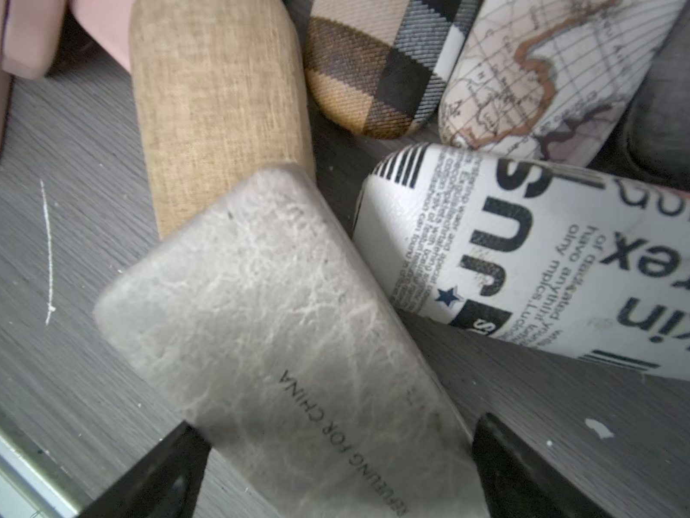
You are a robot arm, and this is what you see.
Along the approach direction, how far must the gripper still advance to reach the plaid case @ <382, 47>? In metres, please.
about 0.063 metres
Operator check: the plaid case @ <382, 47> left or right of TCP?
right
